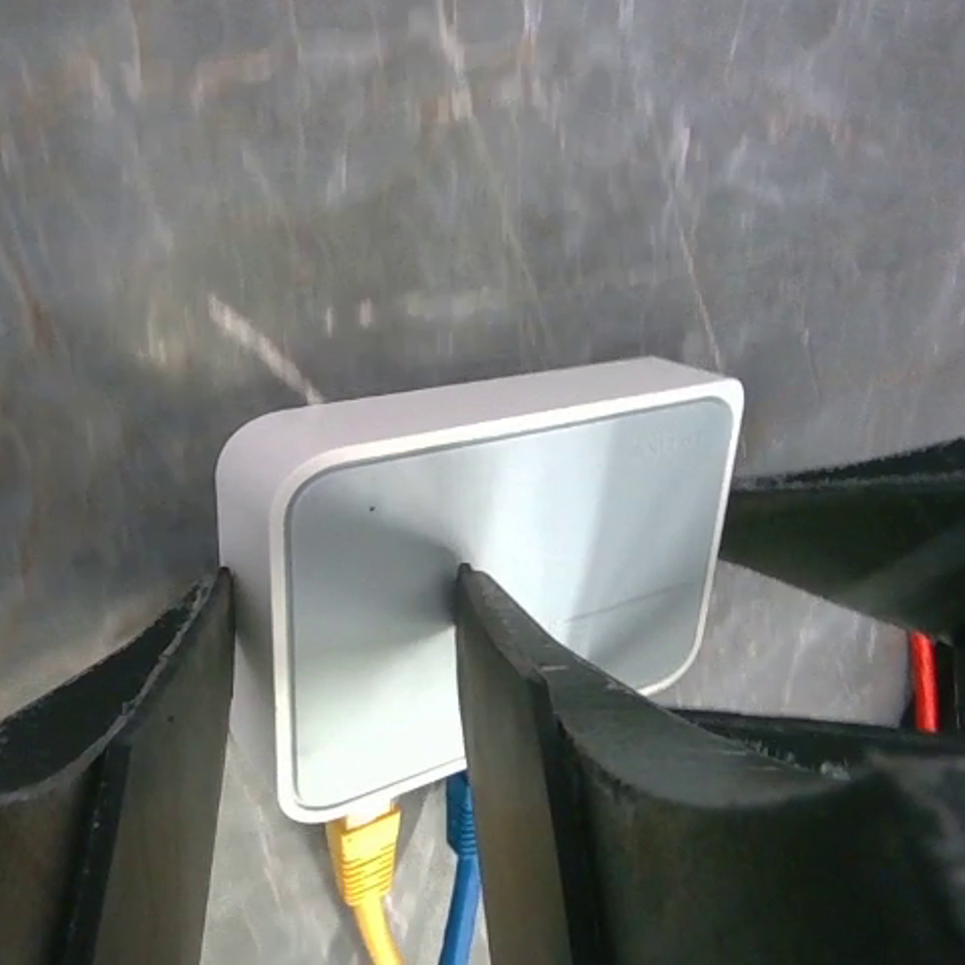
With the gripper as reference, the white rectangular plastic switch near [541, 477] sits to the right.
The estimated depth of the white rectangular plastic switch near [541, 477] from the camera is 15 cm.
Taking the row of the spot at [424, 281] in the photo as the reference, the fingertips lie below it.
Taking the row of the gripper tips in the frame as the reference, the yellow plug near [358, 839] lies below it.
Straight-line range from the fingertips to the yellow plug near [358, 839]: 6 cm.
